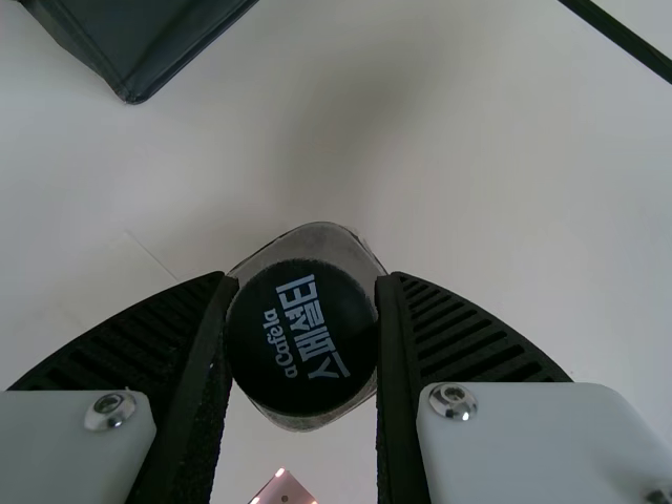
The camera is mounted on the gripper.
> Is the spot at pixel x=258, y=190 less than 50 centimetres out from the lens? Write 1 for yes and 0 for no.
1
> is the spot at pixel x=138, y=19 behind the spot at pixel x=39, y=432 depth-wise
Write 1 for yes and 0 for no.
1
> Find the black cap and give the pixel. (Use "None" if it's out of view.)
x=302, y=368
